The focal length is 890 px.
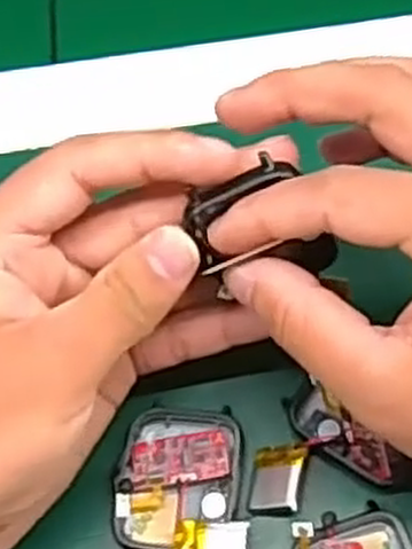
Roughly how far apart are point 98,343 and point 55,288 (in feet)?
0.089

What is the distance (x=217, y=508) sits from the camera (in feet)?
0.954

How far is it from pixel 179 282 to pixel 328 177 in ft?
0.185

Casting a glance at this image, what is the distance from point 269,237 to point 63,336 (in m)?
0.060

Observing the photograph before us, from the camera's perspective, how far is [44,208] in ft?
0.822

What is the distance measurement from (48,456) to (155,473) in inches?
2.43

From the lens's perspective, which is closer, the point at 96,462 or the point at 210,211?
the point at 210,211

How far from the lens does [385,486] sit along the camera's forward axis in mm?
287

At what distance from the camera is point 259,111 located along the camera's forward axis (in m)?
0.251

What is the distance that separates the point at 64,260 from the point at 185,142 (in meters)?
0.055

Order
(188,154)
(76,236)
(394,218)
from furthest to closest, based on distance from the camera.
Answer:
(76,236) → (188,154) → (394,218)

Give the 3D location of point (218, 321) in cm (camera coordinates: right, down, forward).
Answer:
(0.4, 1.4, 28.4)

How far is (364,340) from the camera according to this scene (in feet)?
0.756

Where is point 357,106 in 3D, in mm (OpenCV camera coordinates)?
(41, -46, 237)

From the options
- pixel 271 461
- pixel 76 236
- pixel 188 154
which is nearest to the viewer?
pixel 188 154

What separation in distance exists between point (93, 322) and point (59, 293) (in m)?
0.023

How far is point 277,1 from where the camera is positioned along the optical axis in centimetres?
92.1

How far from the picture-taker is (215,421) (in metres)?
0.302

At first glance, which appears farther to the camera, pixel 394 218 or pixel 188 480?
pixel 188 480

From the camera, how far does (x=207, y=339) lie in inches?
11.24

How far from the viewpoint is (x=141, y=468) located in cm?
29.7

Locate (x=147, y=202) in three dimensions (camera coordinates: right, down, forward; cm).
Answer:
(-1.7, -2.1, 26.1)

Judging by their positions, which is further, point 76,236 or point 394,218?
point 76,236
